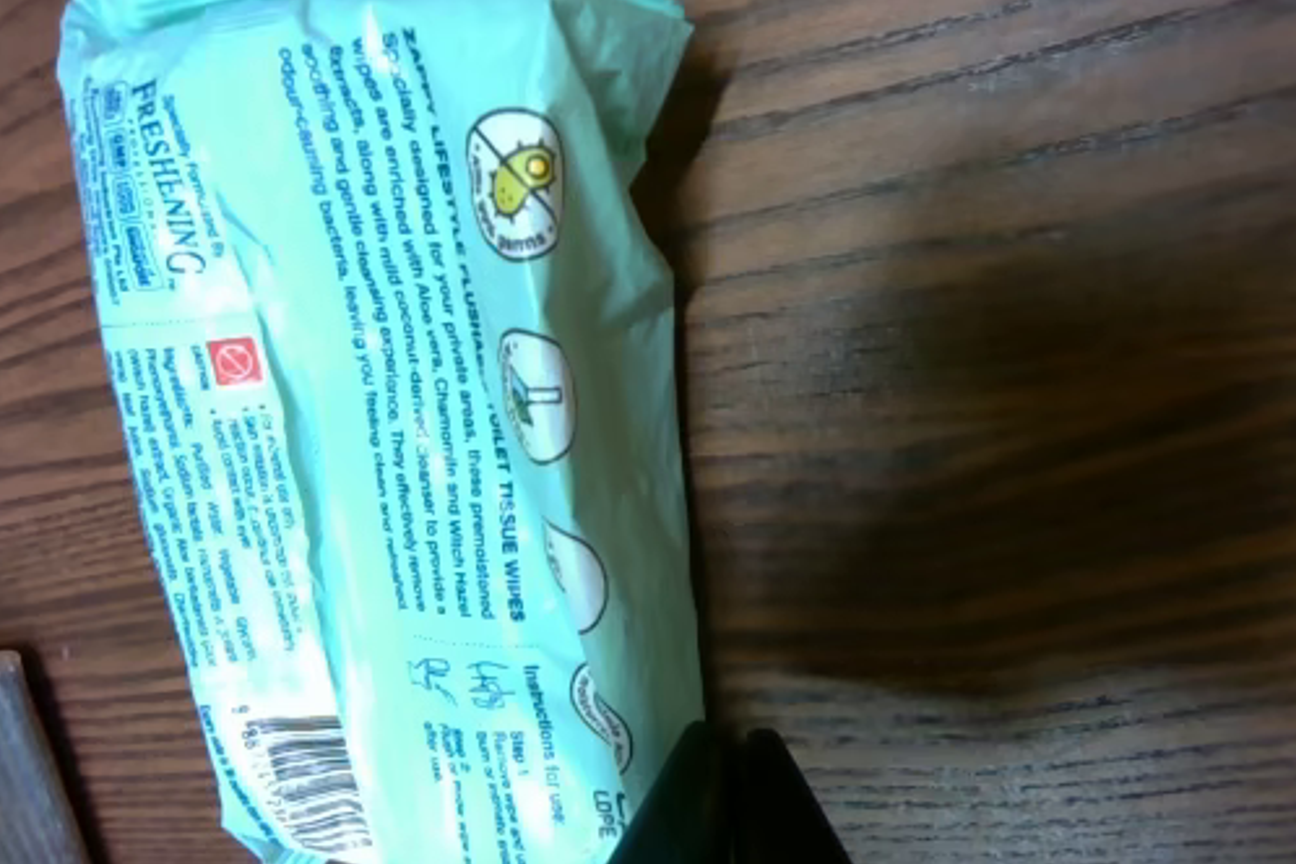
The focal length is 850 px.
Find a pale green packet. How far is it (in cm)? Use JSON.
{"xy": [386, 282], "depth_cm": 8.5}
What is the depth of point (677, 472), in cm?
10.3
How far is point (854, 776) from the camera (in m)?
0.11
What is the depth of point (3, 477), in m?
0.15
